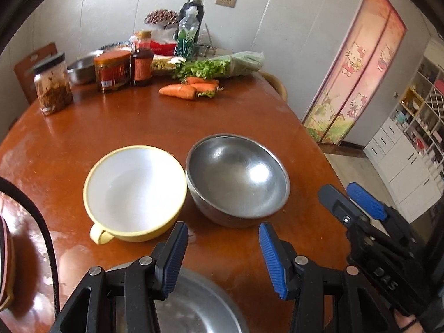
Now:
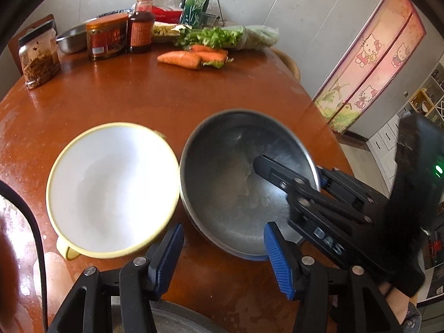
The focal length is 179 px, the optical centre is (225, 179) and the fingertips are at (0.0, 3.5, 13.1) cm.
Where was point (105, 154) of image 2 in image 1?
[126, 169]
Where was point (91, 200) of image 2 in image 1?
[117, 203]
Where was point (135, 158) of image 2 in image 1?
[150, 171]
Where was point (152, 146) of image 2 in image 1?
[164, 161]
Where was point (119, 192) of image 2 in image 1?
[139, 197]
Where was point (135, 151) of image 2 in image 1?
[150, 167]
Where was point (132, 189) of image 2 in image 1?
[149, 195]
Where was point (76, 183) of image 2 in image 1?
[105, 190]
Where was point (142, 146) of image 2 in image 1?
[156, 162]
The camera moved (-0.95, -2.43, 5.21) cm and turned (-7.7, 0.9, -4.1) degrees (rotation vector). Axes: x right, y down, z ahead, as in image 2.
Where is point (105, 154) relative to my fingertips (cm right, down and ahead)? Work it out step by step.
Match in image 1: (126, 169)
Lens distortion: too large to triangulate
Depth ≈ 13.7 cm
Right of the camera ≈ -11.0 cm
Down from the camera ≈ -2.3 cm
From the fingertips = (right, down, depth) - fingertips = (-11.0, -2.3, 13.7) - (0.0, 3.5, 13.1) = (-11.0, -5.8, 0.6) cm
Would closing now pinch that exact spot? no
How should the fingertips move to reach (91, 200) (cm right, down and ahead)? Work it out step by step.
Match in image 1: (117, 203)
Lens distortion: too large to triangulate
Depth ≈ 13.0 cm
Right of the camera ≈ -12.2 cm
Down from the camera ≈ 2.0 cm
From the fingertips = (right, down, depth) - fingertips = (-12.2, 2.0, 13.0) - (0.0, 3.5, 13.1) = (-12.2, -1.5, -0.1) cm
Would closing now pinch that exact spot? no
